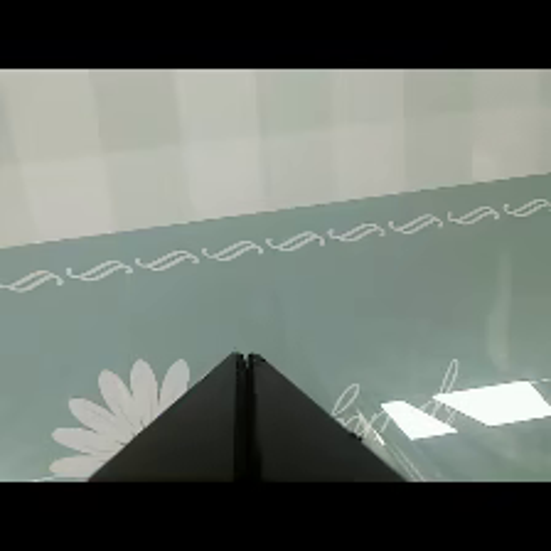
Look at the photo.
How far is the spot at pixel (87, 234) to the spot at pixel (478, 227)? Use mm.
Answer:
216
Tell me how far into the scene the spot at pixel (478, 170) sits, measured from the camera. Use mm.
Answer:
328
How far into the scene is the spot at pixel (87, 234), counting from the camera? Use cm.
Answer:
29.6
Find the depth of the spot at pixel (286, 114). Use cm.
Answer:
29.9
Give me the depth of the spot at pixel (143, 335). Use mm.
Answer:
316
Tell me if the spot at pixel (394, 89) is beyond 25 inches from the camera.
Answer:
nope
